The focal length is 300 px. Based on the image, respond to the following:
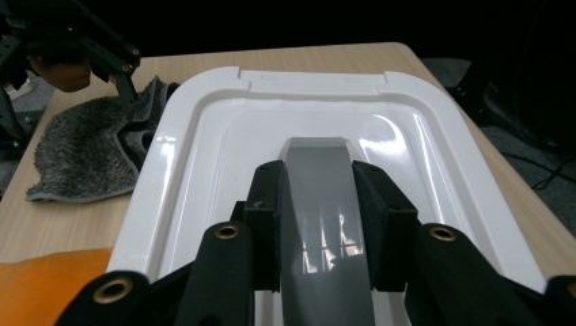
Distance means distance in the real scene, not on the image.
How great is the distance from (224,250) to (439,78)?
6.086ft

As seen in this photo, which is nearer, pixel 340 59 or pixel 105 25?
pixel 105 25

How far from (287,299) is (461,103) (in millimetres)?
1735

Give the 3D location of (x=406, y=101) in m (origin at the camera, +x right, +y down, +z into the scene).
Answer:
(0.071, -0.037, 0.175)

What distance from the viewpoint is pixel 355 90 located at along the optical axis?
0.572ft

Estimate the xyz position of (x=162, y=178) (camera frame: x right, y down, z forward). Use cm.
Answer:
(-4.9, 0.6, 11.5)

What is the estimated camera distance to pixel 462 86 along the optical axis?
1487 millimetres

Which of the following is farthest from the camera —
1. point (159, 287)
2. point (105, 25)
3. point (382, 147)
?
point (105, 25)

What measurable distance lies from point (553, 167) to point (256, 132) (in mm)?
1717

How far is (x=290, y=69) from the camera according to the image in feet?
1.639

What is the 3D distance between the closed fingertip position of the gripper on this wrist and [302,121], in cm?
5.9

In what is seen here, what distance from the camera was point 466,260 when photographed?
58 mm

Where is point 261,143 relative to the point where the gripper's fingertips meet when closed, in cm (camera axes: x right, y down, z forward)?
(-2.2, -1.6, 3.7)

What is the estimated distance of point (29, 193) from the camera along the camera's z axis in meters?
0.306

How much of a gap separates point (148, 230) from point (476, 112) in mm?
1774

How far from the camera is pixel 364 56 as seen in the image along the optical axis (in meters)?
0.539

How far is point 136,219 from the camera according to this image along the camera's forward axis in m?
0.098

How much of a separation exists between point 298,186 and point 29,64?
1.017ft

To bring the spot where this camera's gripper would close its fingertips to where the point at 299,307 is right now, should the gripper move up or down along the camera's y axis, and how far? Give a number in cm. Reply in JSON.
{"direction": "down", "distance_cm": 2.8}

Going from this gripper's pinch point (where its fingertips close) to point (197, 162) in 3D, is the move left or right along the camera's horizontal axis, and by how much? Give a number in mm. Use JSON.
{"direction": "left", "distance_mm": 50}

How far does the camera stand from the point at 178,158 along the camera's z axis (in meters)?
0.126

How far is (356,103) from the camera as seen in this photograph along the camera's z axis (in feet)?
0.571

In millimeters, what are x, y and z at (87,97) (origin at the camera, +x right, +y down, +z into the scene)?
(-294, -97, 430)

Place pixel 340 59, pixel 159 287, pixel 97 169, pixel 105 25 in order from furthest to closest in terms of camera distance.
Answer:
1. pixel 340 59
2. pixel 97 169
3. pixel 105 25
4. pixel 159 287

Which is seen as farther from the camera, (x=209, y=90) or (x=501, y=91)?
(x=501, y=91)

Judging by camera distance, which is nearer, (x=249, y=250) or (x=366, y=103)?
(x=249, y=250)

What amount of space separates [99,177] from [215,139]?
24.8 centimetres
